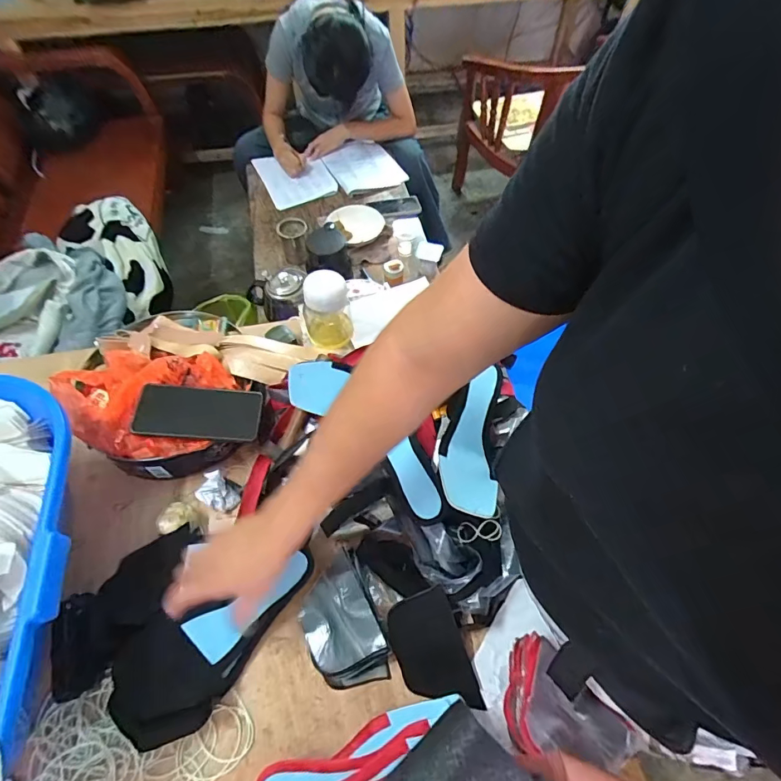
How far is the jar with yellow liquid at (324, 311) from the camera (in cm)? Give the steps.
Endpoints: (320, 269), (332, 352)
Real size ≈ 12.8 cm
Size in the image = √((332 - 320)² + (352 - 269)²) = 84 px
Focal length ≈ 440 px
Depth = focal length · real size / size in the image = 440 · 12.8 / 84 = 67.0 cm
